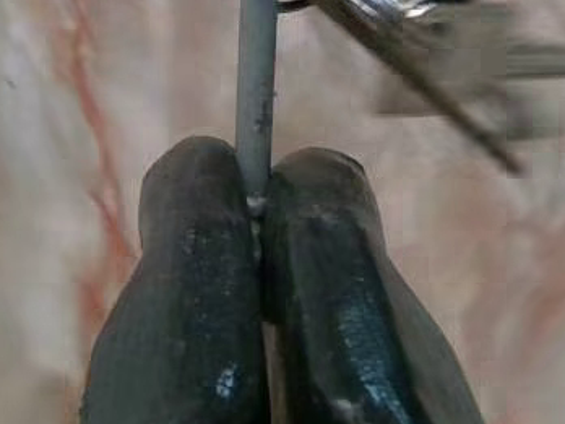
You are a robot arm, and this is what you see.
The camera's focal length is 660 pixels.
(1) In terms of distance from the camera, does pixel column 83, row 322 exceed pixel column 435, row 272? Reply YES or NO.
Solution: NO
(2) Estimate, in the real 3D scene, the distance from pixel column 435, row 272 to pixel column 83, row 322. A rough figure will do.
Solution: 194 mm
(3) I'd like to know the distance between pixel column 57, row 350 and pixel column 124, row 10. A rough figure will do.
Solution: 104 mm
